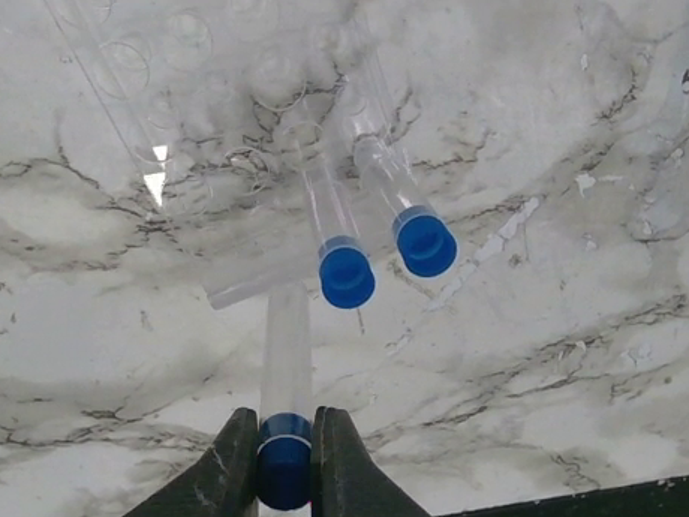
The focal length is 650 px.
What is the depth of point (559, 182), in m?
0.240
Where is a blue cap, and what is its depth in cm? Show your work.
Location: (423, 236)
Opposite edges: (408, 208), (440, 273)
Apparent span = sqrt((440 - 408)**2 + (273 - 208)**2) = 72 px
Physical span ~ 1.7 cm
Depth = focal length * physical span / apparent span = 650 * 1.7 / 72 = 15.3 cm
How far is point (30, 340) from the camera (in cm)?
25.2
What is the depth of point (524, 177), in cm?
23.7
